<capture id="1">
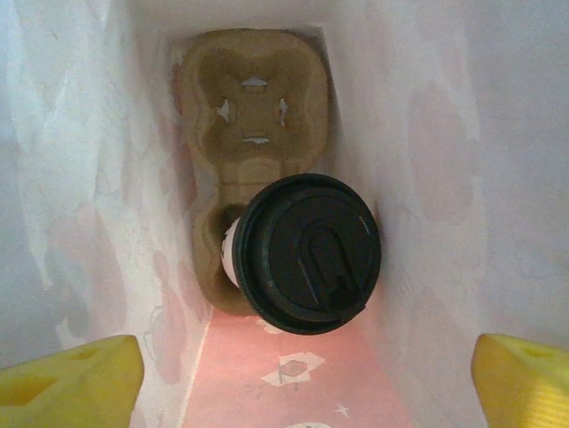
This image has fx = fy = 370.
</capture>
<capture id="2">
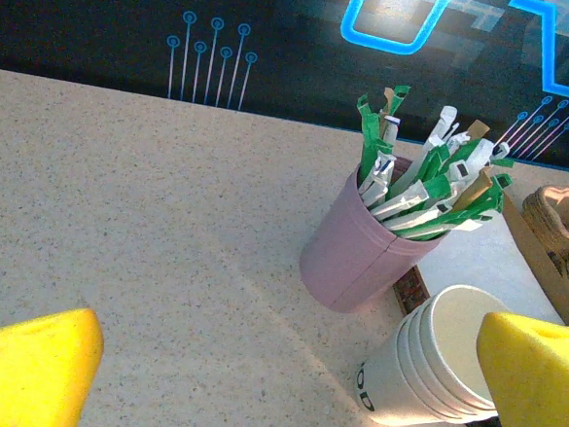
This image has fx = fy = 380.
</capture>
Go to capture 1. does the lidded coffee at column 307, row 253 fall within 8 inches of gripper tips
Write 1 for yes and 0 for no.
1
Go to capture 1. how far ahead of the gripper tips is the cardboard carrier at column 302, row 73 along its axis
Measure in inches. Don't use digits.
Nine inches
